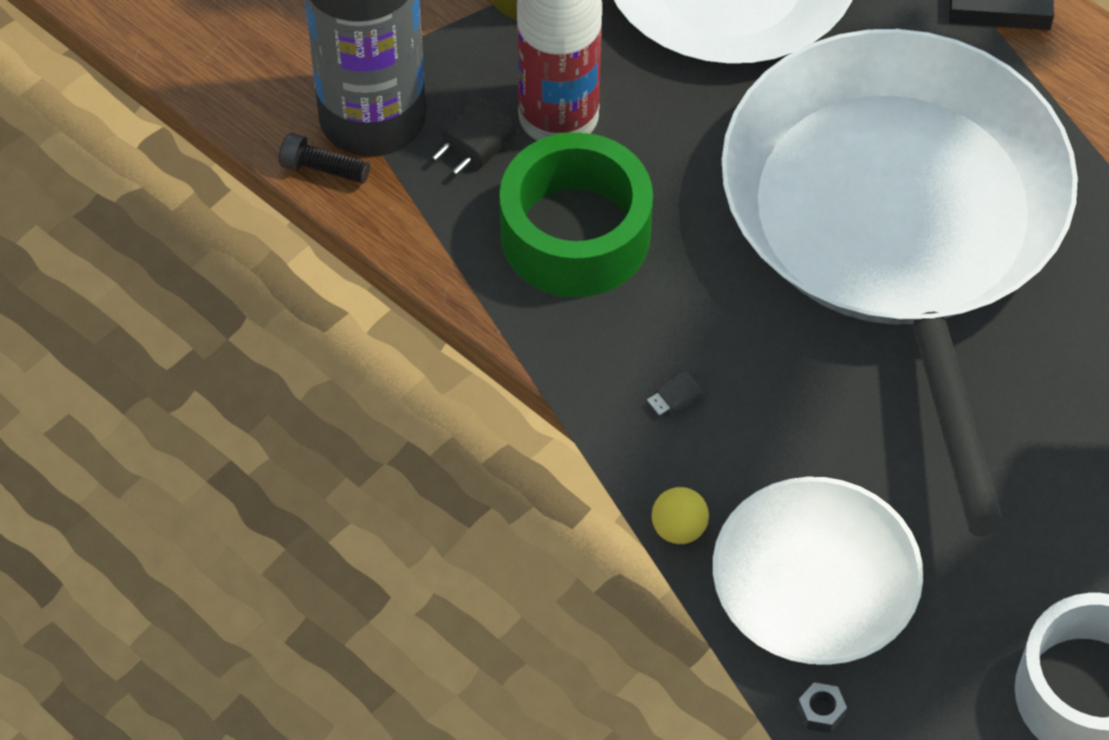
**Question:** Work out how far the bowl at (817, 570) is from the camera's viewpoint.
**Answer:** 5.7 feet

**Question:** I'm trying to tell which is farther from the camera, the ball at (680, 516) or point (294, 555).
**Answer:** point (294, 555)

**Question:** please estimate depth for point (1052, 628)
**Answer:** 5.5 feet

